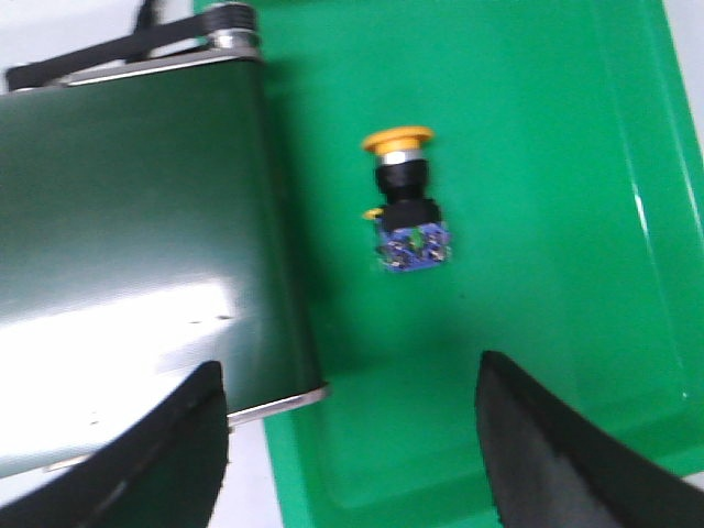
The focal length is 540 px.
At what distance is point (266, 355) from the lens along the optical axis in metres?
0.23

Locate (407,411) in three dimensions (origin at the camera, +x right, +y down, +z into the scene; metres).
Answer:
(0.032, 0.087, 0.296)

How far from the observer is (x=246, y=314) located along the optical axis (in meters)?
0.23

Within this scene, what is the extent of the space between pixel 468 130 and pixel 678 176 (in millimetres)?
120

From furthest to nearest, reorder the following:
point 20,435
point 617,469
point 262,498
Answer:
point 262,498 > point 20,435 > point 617,469

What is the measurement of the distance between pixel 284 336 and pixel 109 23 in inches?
8.01

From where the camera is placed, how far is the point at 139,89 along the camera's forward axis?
9.03 inches

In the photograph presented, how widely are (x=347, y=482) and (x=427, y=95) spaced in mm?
221

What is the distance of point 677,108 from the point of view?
0.31m

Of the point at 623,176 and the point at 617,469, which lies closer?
the point at 617,469

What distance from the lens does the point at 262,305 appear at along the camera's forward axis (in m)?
0.23

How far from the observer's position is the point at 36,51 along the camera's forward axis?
11.47 inches

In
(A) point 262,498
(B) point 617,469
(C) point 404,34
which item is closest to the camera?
(B) point 617,469

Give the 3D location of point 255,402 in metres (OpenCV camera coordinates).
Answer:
(-0.038, 0.062, 0.223)

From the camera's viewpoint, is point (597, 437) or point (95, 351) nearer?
point (597, 437)

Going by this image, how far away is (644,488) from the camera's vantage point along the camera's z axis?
6.7 cm

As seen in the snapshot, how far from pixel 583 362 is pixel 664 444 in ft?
0.19

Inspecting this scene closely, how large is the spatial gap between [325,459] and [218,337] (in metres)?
0.11

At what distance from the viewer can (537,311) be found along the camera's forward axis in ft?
1.02

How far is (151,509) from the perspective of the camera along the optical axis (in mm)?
72

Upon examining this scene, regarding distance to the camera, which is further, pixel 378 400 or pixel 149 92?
pixel 378 400

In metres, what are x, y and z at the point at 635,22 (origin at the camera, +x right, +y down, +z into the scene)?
(0.167, -0.133, 0.317)

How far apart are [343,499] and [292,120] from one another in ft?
0.68
